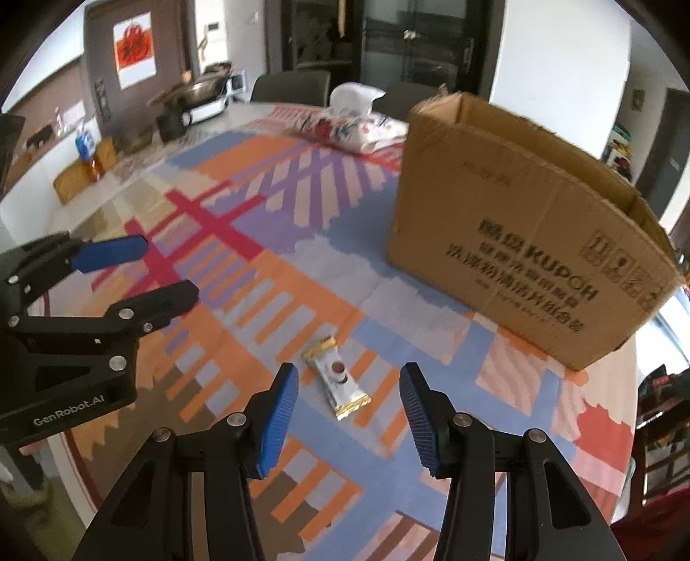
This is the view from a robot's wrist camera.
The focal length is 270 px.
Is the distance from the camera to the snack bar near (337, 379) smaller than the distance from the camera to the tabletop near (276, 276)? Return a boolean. true
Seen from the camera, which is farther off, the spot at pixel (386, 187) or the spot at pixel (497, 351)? the spot at pixel (386, 187)
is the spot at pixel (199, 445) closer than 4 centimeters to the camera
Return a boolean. false
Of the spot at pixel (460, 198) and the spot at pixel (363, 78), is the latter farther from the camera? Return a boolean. true
